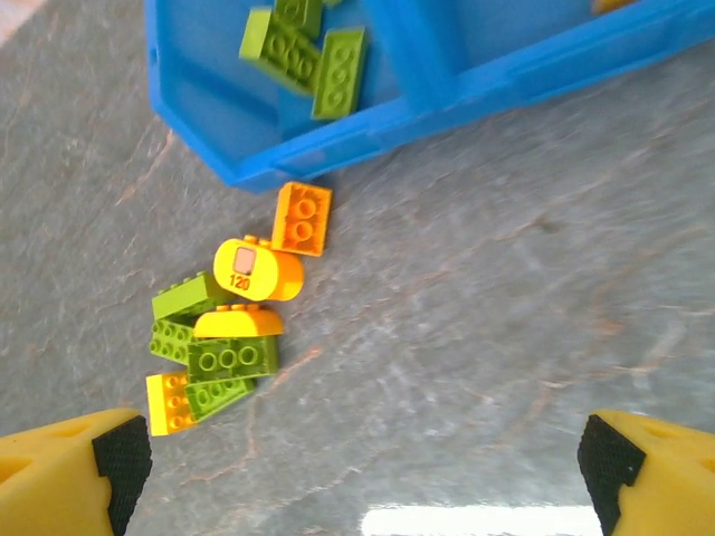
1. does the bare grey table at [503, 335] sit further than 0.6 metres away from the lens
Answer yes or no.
no
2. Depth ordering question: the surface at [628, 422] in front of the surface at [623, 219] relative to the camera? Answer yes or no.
yes
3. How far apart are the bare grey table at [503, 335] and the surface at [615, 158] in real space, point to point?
0.12 metres
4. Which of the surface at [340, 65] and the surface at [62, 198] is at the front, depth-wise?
the surface at [340, 65]
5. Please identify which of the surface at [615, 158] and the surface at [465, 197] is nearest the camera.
the surface at [615, 158]
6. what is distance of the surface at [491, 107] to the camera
0.24 metres
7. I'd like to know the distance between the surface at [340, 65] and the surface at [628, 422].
0.30 metres
